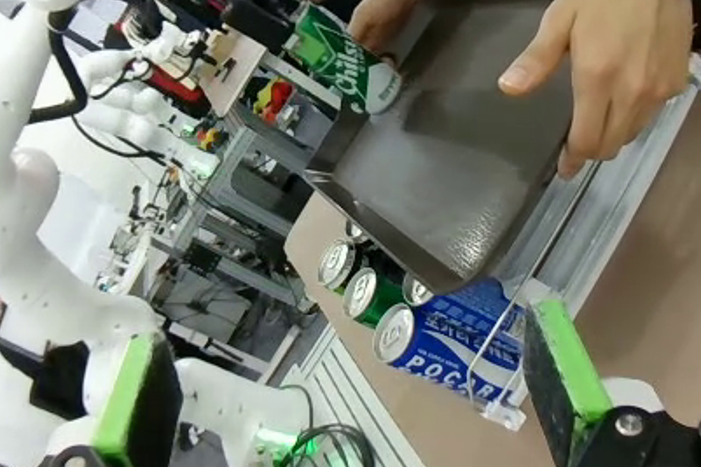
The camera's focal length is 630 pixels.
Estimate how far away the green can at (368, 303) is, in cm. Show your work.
Actual span ≈ 4.4 cm
Endpoints: (358, 320), (383, 280)
Span in pixels = √((383 − 358)² + (320 − 280)²) = 47 px
Distance = focal length × actual span ÷ span in pixels = 630 × 4.4 ÷ 47 = 59.0 cm
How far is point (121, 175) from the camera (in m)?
3.324
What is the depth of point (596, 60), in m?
0.368
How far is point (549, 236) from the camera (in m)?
0.617
